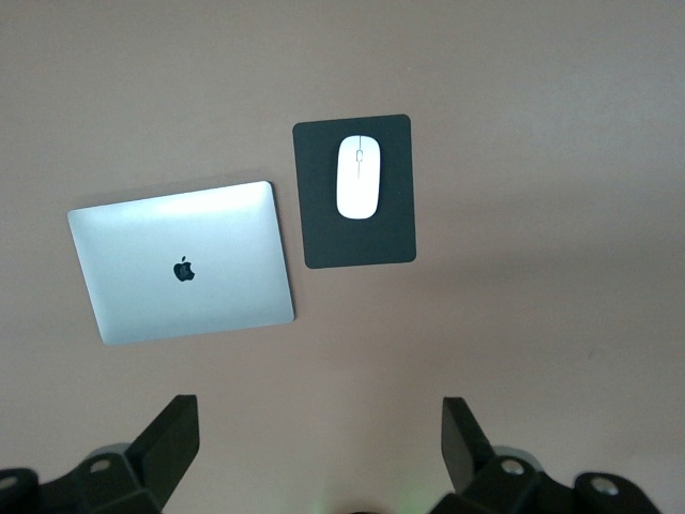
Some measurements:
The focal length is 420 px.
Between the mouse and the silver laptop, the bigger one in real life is the silver laptop.
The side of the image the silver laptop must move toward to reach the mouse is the right.
